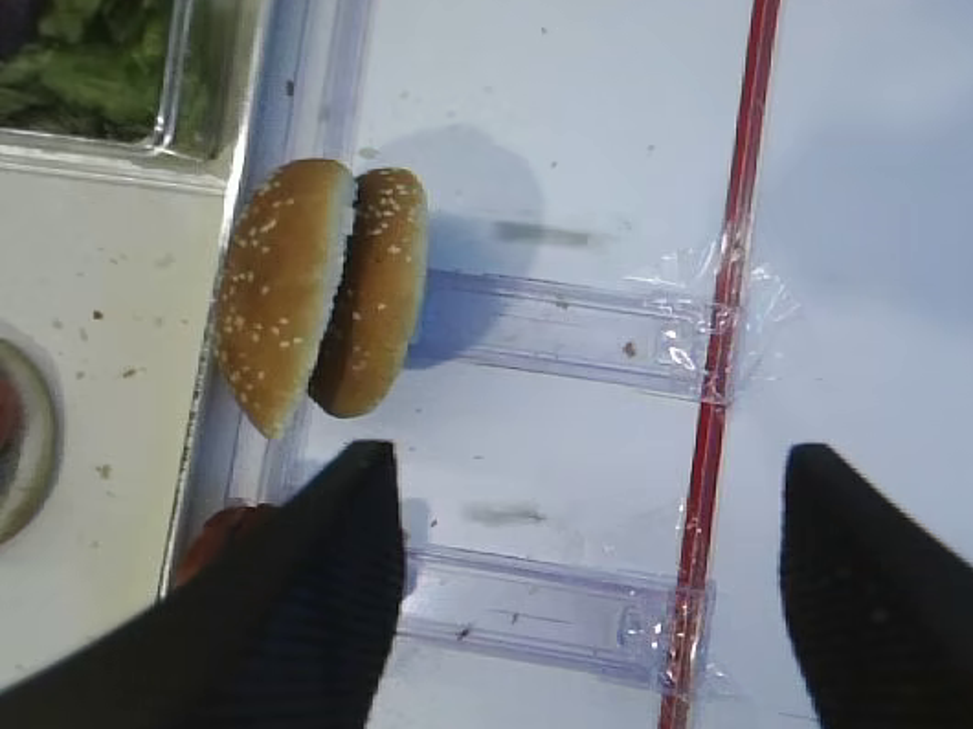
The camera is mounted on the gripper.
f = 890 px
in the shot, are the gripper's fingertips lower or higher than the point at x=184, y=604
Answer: The gripper's fingertips are higher in the shot.
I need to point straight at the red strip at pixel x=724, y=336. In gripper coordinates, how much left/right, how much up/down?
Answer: In the gripper frame, pointing the fingers straight at the red strip at pixel x=724, y=336 calls for a shift of 5.4 cm right and 8.2 cm down.
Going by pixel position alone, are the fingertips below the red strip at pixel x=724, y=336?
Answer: Yes.
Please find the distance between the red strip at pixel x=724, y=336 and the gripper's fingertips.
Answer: The straight-line distance between the gripper tips and the red strip at pixel x=724, y=336 is 23.9 cm.
